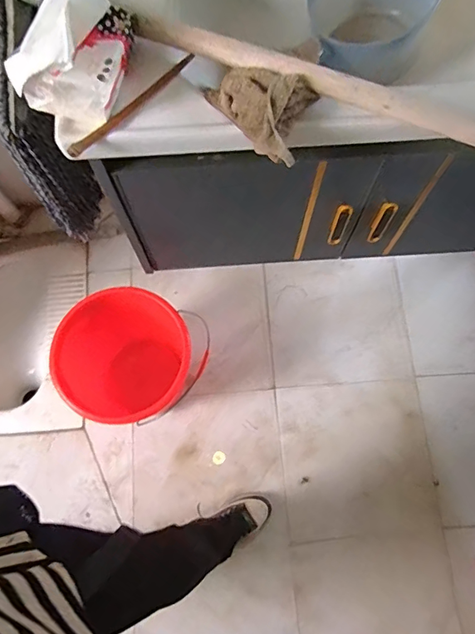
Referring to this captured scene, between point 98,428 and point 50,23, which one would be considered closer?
point 50,23

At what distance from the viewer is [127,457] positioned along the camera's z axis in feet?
3.846

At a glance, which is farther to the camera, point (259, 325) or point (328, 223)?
point (259, 325)

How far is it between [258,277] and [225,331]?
19.1cm

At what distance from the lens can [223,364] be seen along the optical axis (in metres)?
1.257

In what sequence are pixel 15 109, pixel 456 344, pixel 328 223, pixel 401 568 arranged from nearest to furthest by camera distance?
pixel 15 109, pixel 328 223, pixel 401 568, pixel 456 344

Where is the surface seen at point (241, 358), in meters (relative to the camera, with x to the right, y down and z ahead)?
(0.012, 0.123, 1.263)

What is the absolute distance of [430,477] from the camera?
113.6cm

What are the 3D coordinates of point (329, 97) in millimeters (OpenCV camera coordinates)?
(104, -246, 506)

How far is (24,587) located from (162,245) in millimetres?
595

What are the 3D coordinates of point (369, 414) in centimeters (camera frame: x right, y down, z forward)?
(37.0, 27.6, 120.3)

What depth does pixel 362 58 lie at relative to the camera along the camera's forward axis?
0.603m

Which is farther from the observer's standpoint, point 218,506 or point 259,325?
point 259,325

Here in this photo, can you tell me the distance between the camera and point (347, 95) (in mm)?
501

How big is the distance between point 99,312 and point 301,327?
0.570 metres

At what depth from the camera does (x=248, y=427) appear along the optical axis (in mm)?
1200

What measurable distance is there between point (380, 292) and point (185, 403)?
655mm

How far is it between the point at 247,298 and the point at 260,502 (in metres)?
0.574

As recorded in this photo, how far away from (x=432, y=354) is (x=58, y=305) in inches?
45.30

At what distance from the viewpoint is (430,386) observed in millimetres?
1242

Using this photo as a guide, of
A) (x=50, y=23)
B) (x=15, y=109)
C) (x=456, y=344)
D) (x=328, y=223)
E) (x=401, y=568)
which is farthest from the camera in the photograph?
(x=456, y=344)

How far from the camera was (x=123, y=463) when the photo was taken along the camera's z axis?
116.8cm

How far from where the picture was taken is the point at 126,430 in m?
1.197
